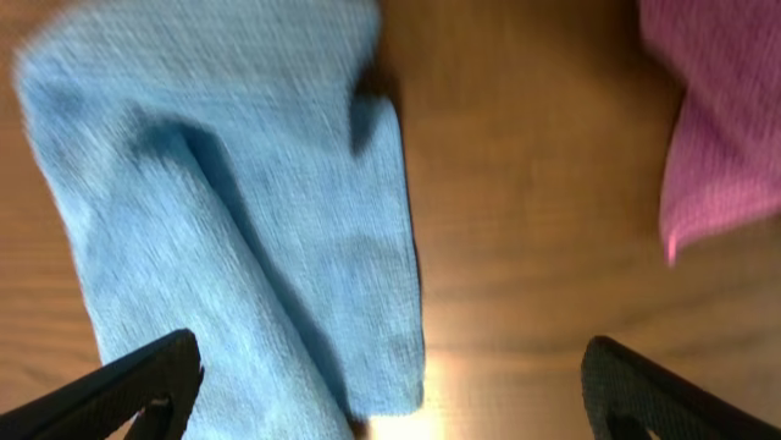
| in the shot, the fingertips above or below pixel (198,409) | above |
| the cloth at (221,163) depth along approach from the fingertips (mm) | 122 |
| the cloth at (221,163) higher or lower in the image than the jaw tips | higher |
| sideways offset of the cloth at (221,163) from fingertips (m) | 0.085 to the left |
